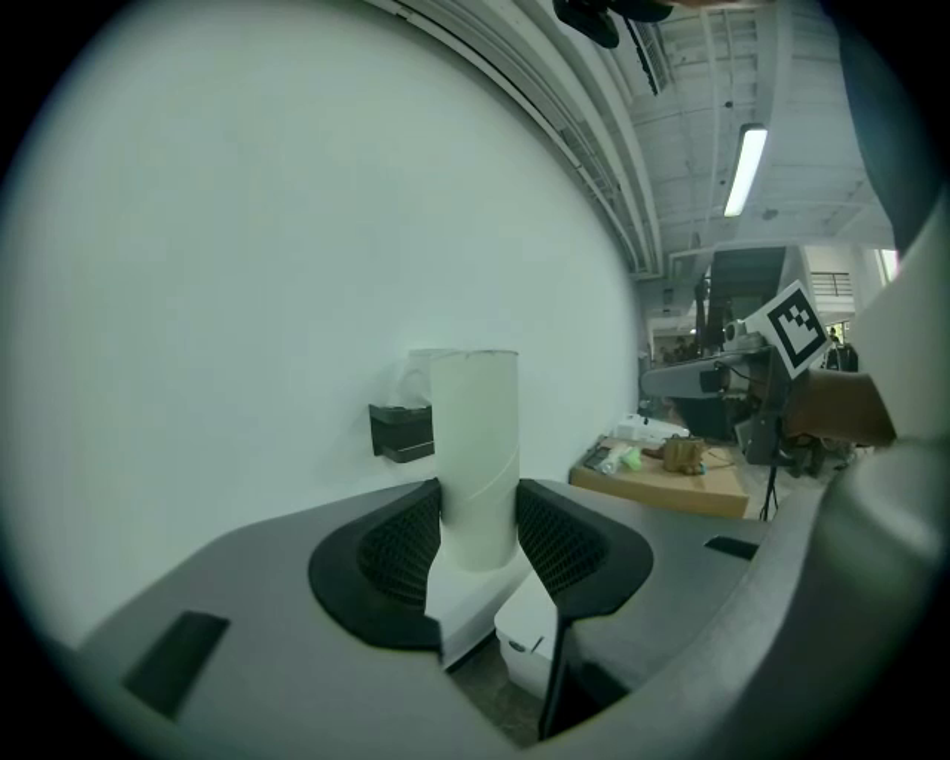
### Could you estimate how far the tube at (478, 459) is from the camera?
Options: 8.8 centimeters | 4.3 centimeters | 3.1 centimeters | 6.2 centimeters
8.8 centimeters

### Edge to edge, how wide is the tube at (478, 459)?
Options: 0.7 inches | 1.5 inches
1.5 inches

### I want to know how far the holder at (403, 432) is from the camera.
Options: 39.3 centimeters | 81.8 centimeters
39.3 centimeters

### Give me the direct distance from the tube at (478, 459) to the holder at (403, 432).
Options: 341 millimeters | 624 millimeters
341 millimeters

